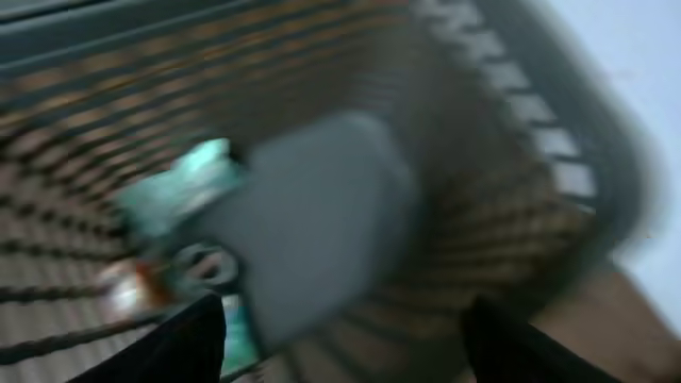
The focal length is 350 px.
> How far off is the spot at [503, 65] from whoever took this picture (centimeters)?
28.6cm
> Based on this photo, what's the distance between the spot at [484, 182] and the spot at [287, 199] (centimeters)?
23.4cm
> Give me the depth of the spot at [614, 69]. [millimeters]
428mm
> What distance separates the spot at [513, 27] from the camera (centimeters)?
27.7cm
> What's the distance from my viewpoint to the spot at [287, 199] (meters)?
0.442m
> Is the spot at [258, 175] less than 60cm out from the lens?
yep
